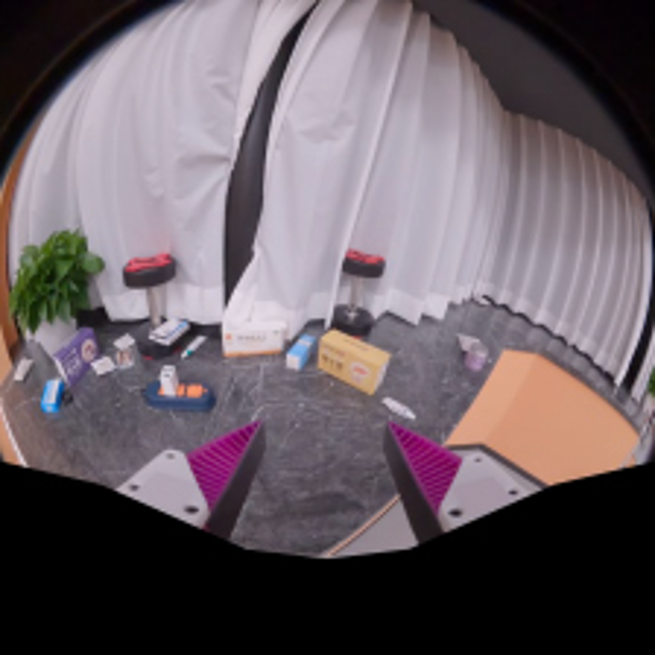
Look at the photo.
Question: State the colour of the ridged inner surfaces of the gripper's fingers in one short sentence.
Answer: The ridged inner surfaces of the gripper's fingers are magenta-purple.

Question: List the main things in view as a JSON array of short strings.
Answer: ["white curtains", "green leafy plant", "two stools with red and black tops", "yellow-tan box", "white box", "blue and white box", "purple box", "dark blue tray with orange and white items", "orange-tan panel", "dark marbled surface", "gripper fingers"]

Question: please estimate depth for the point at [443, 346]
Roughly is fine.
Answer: 915 mm

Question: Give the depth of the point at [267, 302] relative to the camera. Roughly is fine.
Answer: 718 mm

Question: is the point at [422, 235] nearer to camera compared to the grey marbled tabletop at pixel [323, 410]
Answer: no

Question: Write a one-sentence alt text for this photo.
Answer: Wide-angle view past two gripper fingers of small boxes and other items scattered on a dark marbled surface in front of white curtains.

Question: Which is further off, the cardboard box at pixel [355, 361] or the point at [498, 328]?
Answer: the point at [498, 328]

